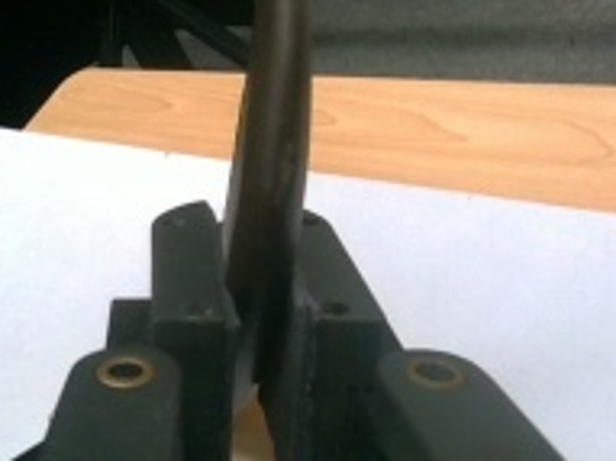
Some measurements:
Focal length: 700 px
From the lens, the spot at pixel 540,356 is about 29.6 centimeters away.
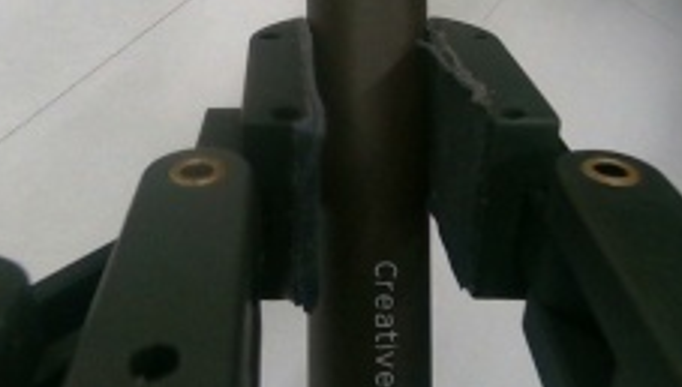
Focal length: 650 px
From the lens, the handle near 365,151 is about 9.5 centimeters away.
